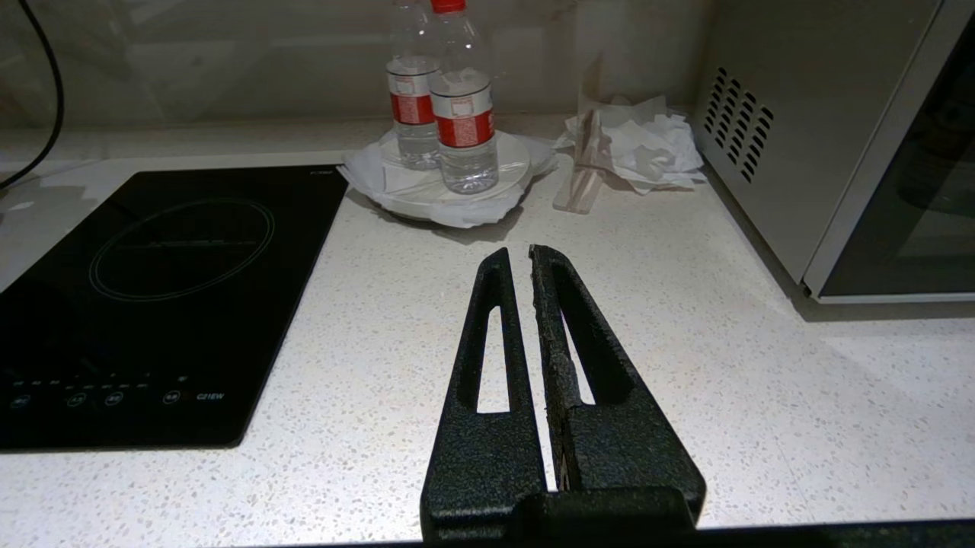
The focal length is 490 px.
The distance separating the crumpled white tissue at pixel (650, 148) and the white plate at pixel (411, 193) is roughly 30.5 cm.
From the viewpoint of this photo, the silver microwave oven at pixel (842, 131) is 38.6 cm away.
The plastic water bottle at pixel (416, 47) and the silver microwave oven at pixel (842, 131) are 41.7 cm apart.
